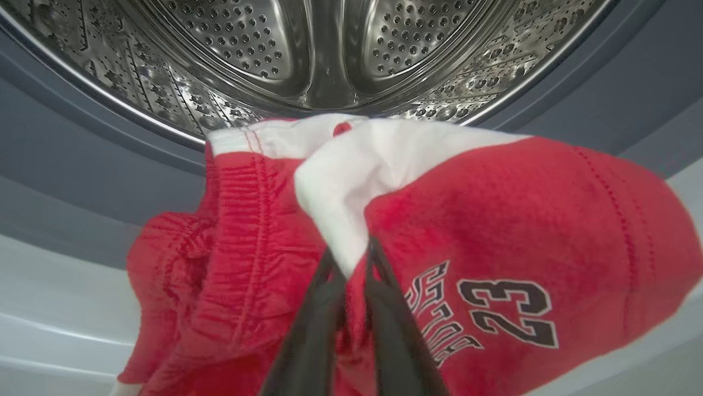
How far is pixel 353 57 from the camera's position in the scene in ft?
1.42

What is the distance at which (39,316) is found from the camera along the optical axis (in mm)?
131

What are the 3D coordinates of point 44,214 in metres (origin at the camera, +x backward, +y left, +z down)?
(-0.108, 0.119, 0.006)

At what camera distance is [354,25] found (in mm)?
406

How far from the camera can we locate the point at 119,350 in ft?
0.50

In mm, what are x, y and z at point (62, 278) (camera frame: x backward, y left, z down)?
(-119, 125, 34)

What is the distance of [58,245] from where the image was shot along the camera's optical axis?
0.11m

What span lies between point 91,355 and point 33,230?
0.290ft

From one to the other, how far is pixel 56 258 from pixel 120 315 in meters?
0.04

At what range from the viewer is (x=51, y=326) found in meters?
0.14

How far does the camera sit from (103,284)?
0.12m

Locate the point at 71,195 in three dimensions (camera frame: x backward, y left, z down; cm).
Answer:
(-11.9, 11.8, -0.2)

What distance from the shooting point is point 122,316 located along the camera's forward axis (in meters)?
0.14

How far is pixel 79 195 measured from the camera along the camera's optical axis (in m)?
0.12
